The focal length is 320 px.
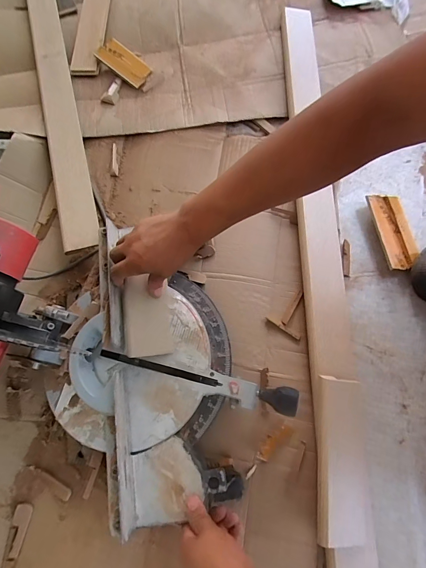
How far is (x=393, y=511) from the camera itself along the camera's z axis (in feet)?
1.51

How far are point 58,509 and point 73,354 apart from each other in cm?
24.4

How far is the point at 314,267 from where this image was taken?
1.787ft

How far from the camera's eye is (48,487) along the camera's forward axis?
1.625 feet

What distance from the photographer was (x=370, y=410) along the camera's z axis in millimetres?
506

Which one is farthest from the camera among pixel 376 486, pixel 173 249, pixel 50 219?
pixel 50 219

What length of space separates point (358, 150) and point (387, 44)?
557mm

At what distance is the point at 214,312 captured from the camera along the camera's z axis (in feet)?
1.71

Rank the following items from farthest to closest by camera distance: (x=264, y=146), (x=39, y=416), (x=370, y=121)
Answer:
(x=39, y=416) > (x=264, y=146) > (x=370, y=121)

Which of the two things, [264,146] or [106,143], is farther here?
[106,143]

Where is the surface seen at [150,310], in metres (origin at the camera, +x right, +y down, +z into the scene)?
(-0.097, 0.041, 0.492)

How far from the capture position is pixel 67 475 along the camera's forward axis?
1.646 feet

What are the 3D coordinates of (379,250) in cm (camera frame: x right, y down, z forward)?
(30.3, -6.0, 57.5)

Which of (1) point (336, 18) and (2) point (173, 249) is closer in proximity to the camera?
(2) point (173, 249)

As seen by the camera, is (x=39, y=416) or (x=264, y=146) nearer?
(x=264, y=146)

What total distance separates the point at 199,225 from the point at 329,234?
29.4 centimetres

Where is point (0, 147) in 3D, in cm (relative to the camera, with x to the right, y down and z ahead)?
(-40.6, -26.1, 60.5)

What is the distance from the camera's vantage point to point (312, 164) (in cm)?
33.2

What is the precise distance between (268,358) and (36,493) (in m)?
0.42

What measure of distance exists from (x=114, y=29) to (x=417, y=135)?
784mm

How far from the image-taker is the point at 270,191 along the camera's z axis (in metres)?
0.36

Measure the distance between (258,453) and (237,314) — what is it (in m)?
0.22

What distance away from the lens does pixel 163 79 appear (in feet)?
2.30
